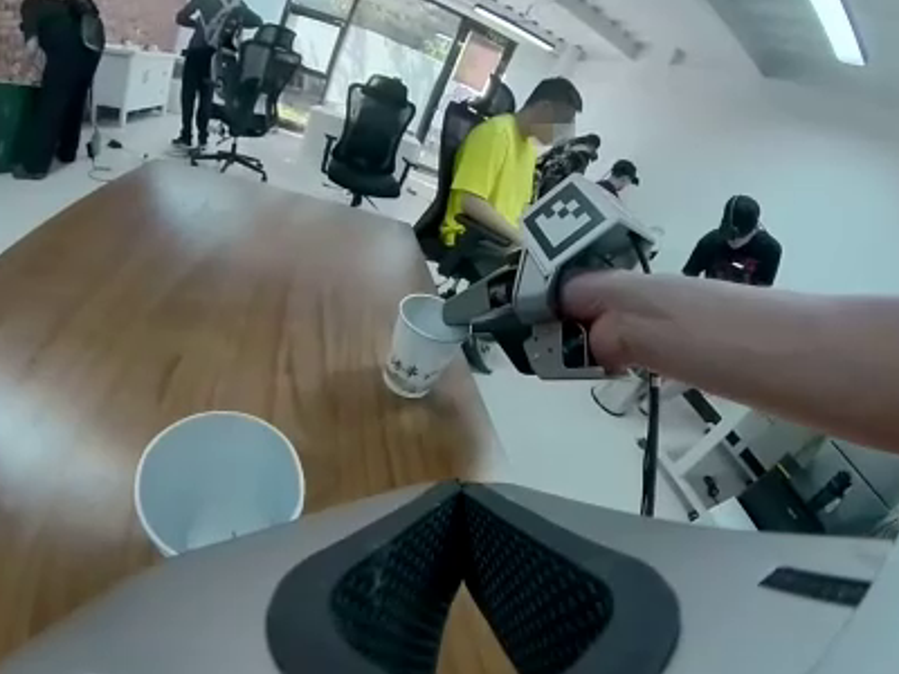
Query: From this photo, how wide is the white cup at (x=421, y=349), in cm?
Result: I'd estimate 6 cm.
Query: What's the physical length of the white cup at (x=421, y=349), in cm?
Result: About 10 cm, I think.
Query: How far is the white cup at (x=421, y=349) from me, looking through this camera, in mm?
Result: Looks like 315 mm.
